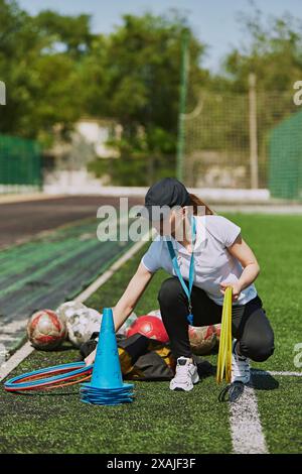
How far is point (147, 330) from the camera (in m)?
14.49
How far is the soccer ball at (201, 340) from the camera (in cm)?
1453.1
